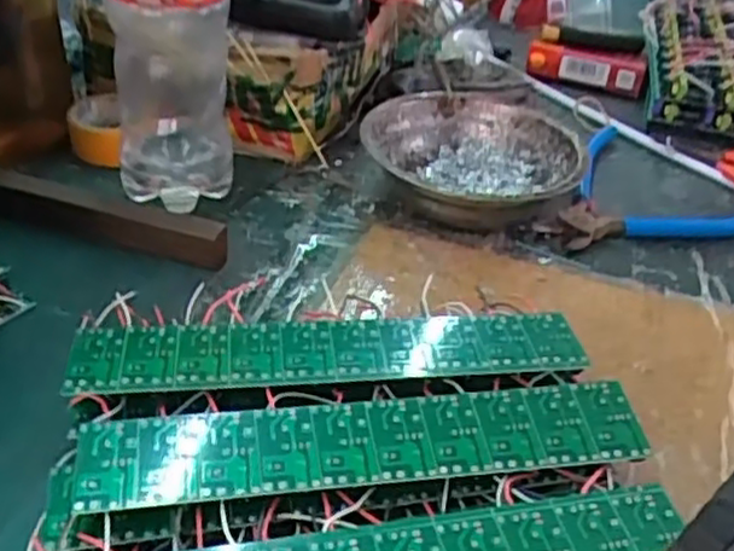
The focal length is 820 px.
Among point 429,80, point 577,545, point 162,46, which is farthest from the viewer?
point 429,80

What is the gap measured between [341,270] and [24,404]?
165mm

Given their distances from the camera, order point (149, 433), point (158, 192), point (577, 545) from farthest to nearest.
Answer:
point (158, 192), point (149, 433), point (577, 545)

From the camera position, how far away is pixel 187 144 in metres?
0.469

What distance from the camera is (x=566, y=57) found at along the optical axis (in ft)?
2.162

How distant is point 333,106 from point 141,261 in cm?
16.4

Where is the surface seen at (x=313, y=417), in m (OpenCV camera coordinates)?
(-0.020, 0.052, 0.299)

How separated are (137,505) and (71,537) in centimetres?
2.4

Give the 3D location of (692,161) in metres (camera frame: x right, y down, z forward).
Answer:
(0.215, -0.076, 0.544)

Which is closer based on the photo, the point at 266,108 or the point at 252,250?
the point at 252,250

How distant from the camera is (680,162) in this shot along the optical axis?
1.806 ft

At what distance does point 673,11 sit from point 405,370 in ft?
1.701

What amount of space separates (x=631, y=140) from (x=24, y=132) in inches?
15.83

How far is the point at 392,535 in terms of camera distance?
25.8cm

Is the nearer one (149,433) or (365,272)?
(149,433)

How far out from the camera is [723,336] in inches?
16.14

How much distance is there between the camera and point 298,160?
1.673ft

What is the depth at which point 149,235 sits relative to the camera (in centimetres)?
41.8

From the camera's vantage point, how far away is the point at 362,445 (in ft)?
0.962

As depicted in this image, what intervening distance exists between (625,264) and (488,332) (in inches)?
5.80

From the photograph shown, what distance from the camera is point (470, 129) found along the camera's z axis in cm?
52.7

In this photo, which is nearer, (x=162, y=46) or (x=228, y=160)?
(x=162, y=46)

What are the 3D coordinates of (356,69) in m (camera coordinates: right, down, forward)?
(-0.007, -0.130, 0.518)
